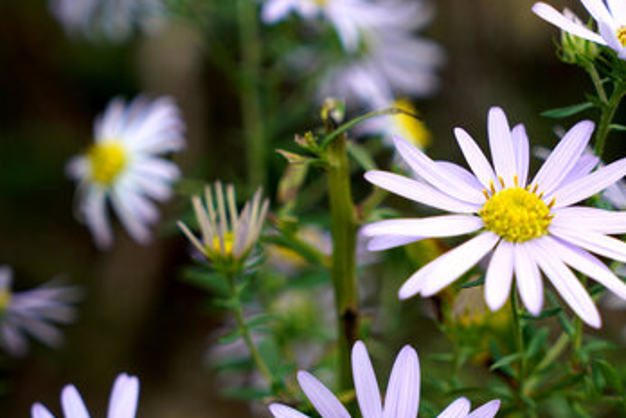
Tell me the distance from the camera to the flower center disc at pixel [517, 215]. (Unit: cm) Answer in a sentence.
It's 13.2 cm away.
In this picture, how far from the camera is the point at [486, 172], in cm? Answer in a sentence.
It's 13.7 cm away.
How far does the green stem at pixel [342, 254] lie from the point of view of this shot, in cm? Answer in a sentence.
The depth is 15.0 cm.
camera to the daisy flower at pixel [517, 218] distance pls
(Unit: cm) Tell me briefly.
Approximately 13.2 cm.
